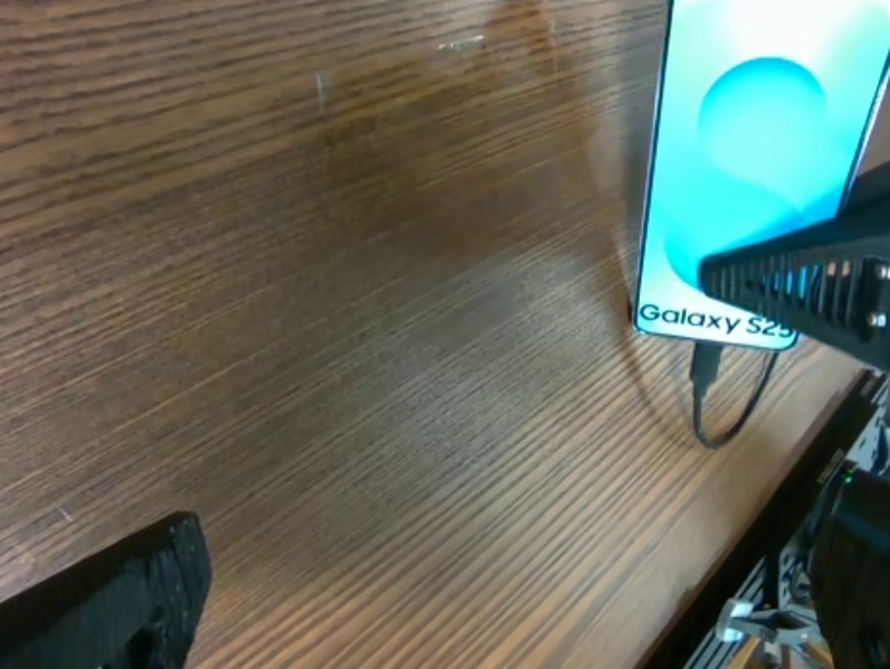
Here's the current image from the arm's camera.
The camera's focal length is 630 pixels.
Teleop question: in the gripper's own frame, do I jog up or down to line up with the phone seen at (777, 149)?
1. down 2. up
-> 2.
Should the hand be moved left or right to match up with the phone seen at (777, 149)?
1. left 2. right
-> 2.
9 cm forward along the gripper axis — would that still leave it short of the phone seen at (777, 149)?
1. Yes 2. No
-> 1.
